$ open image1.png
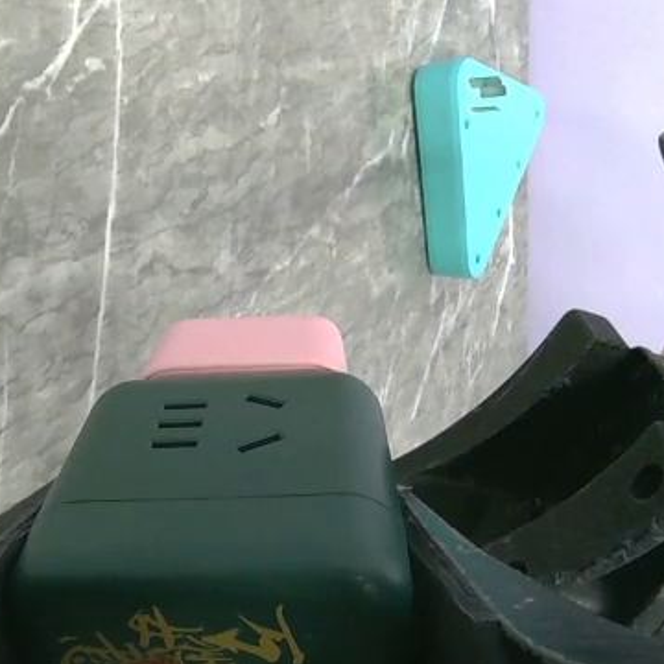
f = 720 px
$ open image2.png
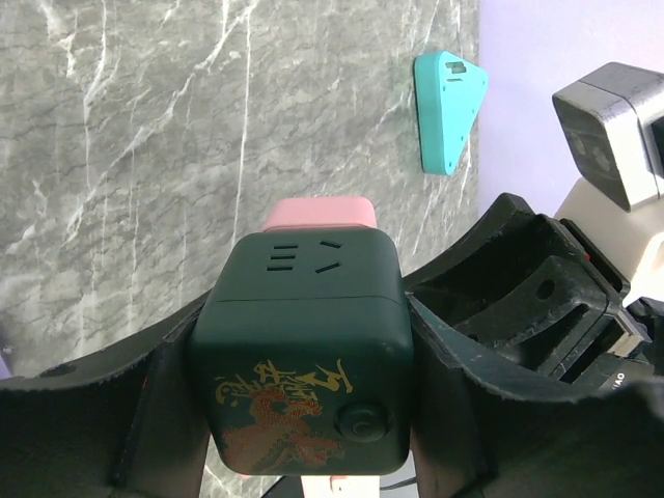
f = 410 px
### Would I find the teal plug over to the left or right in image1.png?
right

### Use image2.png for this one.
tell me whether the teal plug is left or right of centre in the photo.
right

